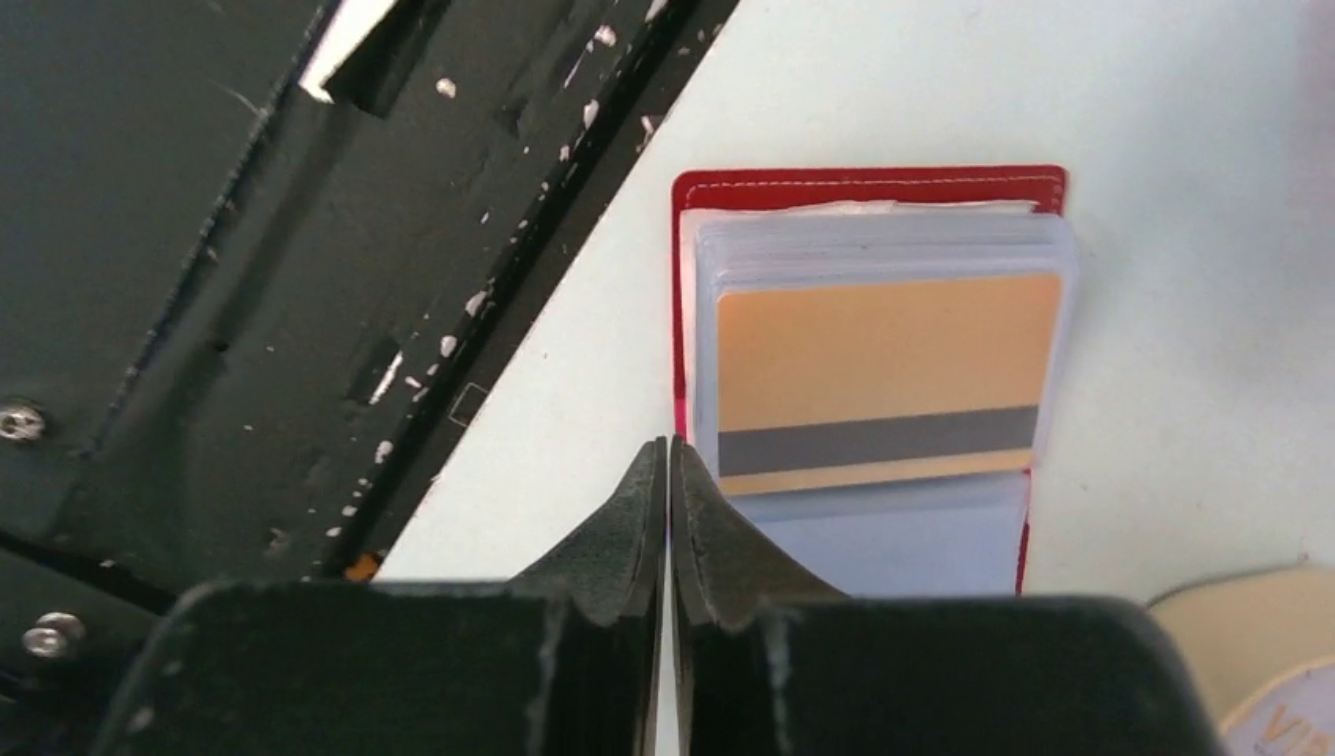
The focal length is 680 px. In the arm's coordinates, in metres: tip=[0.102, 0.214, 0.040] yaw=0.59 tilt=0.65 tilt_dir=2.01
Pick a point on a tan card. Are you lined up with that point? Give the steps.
Tan card: pixel (882, 377)
Where the gripper would land if lowered vertically: (651, 408)
Error right in the image ≈ 0.055 m
Error up in the image ≈ 0.012 m
Image right, in the arm's axes = (cos(yaw), sin(yaw)) = (cos(0.59), sin(0.59)) = (0.831, 0.556)
Image up, in the arm's axes = (-sin(yaw), cos(yaw)) = (-0.556, 0.831)
Move = error right · image right + error up · image up = 0.055 · (0.831, 0.556) + 0.012 · (-0.556, 0.831) = (0.039, 0.041) m
Goal = tip + move = (0.102, 0.214) + (0.039, 0.041) = (0.141, 0.255) m
Length of the move = √(0.039² + 0.041²) = 0.057 m
Lined up (within 0.02 m)? 0.057 ≥ 0.02, so no
